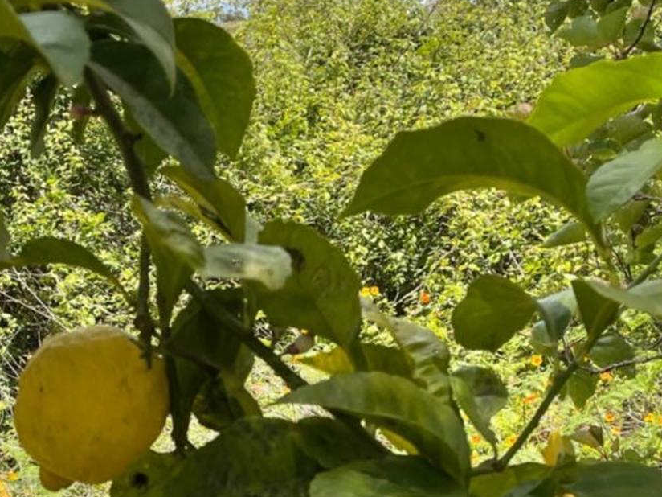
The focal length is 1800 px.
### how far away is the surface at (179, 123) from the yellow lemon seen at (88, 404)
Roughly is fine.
It comes to 16 cm.

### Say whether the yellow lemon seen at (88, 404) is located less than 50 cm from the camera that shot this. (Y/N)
N.

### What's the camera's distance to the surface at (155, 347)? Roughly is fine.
Somewhere near 86 cm.

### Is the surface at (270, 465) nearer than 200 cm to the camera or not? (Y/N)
Y.

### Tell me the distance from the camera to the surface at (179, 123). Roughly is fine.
Estimated at 73 cm.

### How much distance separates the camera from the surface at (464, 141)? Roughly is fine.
80 cm, roughly.

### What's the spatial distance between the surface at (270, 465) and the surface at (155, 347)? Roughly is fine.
I get 9 cm.

